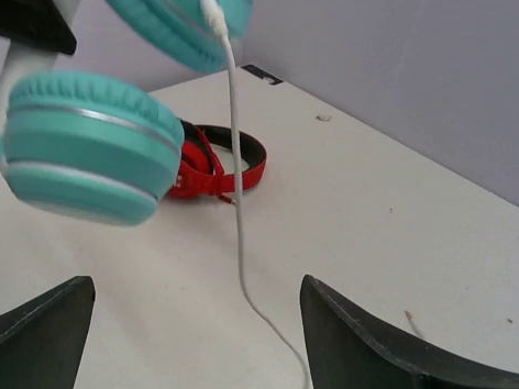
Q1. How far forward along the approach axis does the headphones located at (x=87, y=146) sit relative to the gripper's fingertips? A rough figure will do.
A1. ~54 millimeters

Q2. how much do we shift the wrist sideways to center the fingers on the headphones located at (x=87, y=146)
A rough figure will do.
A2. 44 millimeters left

